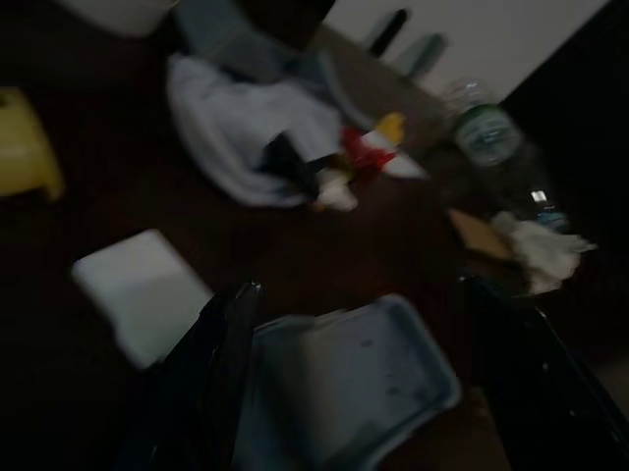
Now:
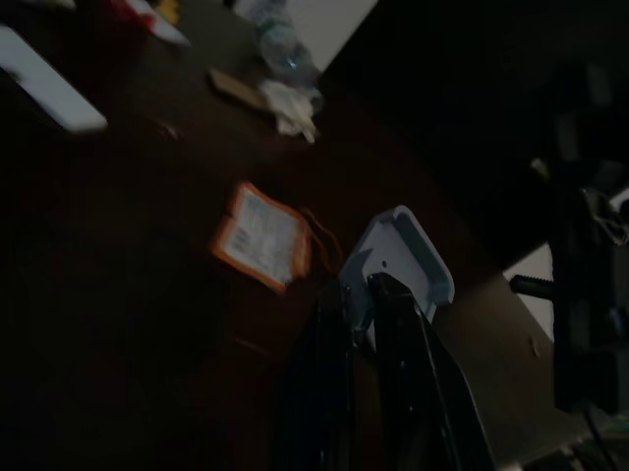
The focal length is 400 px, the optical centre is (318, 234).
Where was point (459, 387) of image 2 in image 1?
on the gripper
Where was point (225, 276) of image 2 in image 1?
out of view
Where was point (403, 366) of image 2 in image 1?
on the gripper
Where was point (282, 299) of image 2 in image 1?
out of view
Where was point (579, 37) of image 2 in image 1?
out of view
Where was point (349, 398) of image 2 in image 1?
on the gripper
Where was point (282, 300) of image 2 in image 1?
out of view
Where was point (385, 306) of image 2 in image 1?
on the gripper
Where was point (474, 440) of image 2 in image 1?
on the gripper
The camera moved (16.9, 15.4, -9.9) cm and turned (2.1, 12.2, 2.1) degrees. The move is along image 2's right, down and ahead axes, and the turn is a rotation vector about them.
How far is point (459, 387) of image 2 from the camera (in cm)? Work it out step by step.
Same point in image 1: it moves with the camera, so can't triangulate
Estimated depth ≈ 7.0 cm
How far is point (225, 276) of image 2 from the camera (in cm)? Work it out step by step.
Same point in image 1: out of view, so can't triangulate
Estimated depth ≈ 25.4 cm
